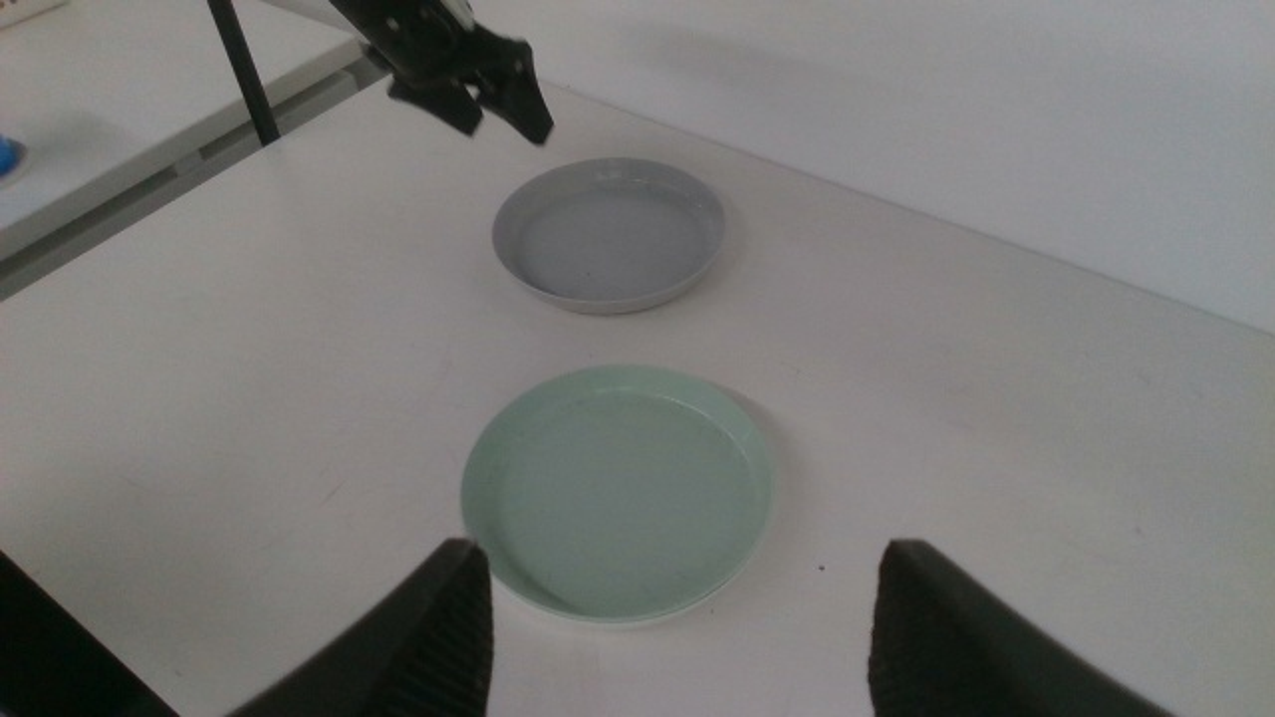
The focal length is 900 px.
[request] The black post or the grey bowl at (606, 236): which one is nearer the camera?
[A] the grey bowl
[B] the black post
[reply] [A] the grey bowl
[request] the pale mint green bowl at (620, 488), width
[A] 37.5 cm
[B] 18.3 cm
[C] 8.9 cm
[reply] [B] 18.3 cm
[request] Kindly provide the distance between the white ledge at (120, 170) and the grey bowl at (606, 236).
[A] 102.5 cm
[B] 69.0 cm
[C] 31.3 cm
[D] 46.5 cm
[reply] [D] 46.5 cm
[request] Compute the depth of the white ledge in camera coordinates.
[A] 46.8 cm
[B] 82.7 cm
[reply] [B] 82.7 cm
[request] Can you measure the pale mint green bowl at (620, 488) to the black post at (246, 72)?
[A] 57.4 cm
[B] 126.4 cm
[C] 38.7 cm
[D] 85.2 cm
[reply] [A] 57.4 cm
